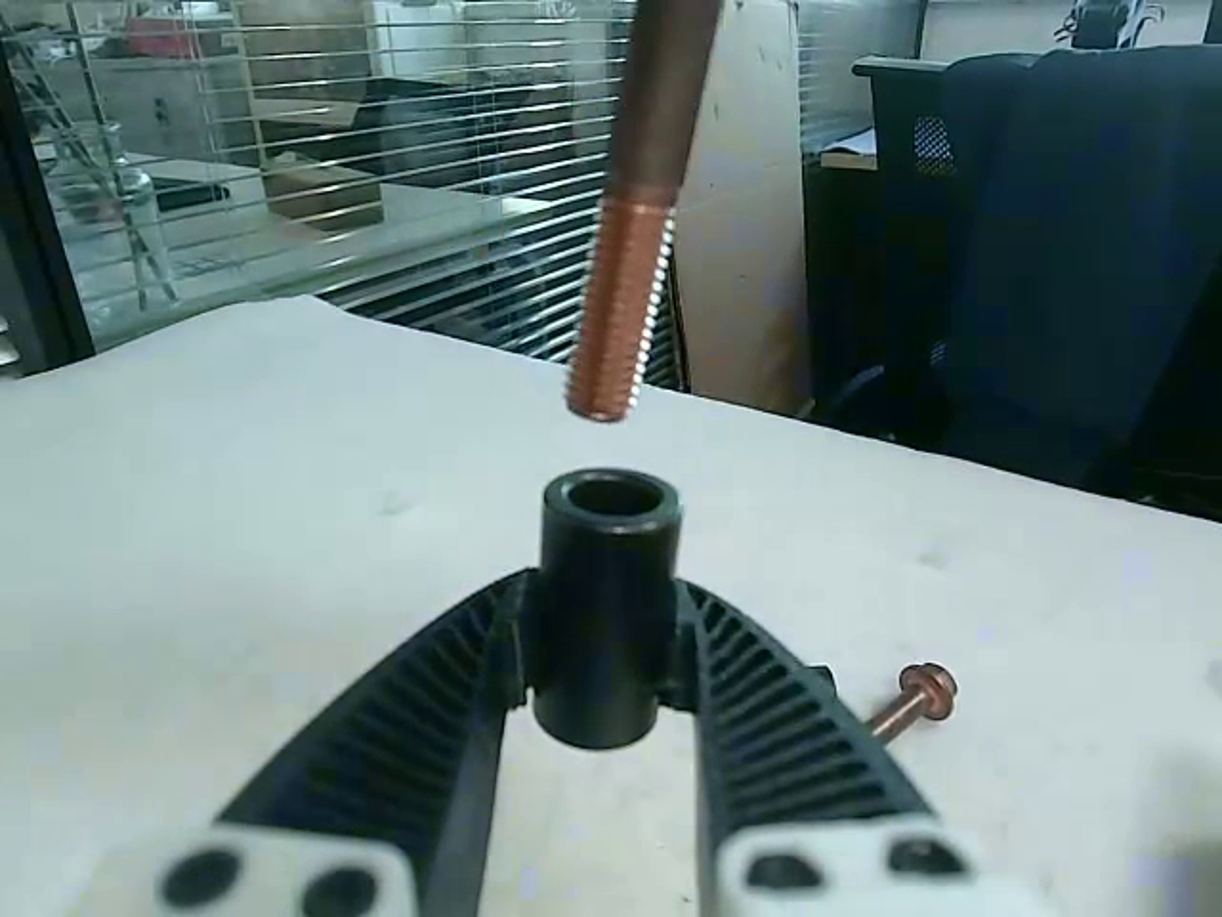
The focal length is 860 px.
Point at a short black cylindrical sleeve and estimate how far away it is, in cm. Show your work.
Location: (608, 602)
Edge pixels: (599, 748), (613, 470)
Size in pixels = √((613 − 599)² + (748 − 470)²) = 278 px
Actual size ≈ 4.2 cm
Depth = focal length × actual size ÷ size in pixels = 860 × 4.2 ÷ 278 = 13.0 cm
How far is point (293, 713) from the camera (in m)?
0.327
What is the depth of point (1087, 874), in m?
0.259
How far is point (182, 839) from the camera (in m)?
0.076
